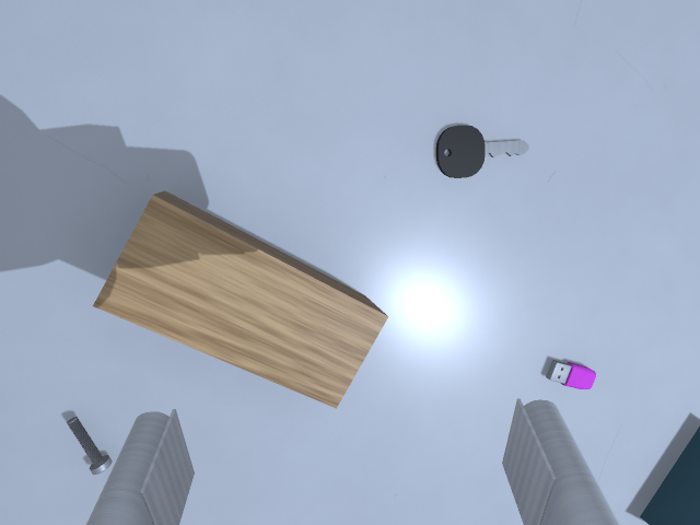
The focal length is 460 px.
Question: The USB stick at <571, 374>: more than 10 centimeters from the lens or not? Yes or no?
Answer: yes

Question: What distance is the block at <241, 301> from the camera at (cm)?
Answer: 19 centimeters

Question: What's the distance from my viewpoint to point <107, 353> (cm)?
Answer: 22 centimeters

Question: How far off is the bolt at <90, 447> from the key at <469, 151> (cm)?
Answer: 24 centimeters

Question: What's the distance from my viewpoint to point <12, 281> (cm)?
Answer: 20 centimeters

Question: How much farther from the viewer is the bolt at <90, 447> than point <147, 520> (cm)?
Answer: 13 centimeters

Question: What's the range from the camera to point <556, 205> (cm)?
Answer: 27 centimeters

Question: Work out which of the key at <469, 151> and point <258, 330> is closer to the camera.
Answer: point <258, 330>

